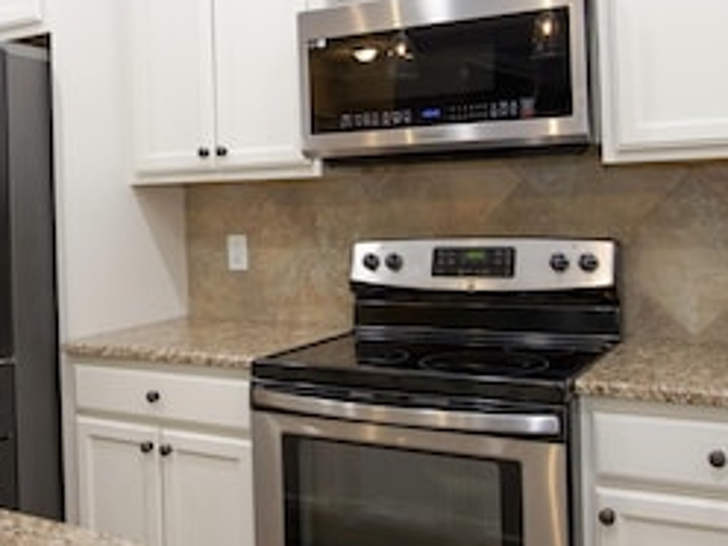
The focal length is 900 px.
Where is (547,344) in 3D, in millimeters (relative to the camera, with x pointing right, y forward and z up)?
(459, 2390, -178)

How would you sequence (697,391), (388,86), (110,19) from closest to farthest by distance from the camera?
(697,391), (388,86), (110,19)

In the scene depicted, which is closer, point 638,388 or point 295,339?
point 638,388

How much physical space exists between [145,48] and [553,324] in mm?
1457

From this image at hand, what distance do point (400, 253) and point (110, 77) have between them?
1.05 meters

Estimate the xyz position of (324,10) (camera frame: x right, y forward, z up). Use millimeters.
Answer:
(-110, 2340, 697)

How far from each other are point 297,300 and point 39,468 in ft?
3.04

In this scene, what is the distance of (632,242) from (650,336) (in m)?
0.24

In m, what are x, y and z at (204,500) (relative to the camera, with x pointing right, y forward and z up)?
(-0.43, 2.37, -0.59)

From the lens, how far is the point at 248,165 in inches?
102

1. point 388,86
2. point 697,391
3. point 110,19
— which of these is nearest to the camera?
point 697,391

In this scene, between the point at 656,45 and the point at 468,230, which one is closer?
the point at 656,45

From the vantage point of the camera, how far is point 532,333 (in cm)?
242

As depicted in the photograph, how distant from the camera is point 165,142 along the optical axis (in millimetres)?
2704

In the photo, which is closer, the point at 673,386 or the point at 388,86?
the point at 673,386

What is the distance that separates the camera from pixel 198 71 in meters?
2.62

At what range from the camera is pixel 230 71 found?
2.58m

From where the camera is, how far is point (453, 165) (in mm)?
2613

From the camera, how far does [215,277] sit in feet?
9.91

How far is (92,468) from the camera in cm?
254

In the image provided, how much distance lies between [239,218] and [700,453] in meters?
1.63

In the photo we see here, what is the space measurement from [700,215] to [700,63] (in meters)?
0.45

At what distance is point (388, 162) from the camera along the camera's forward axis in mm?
2603
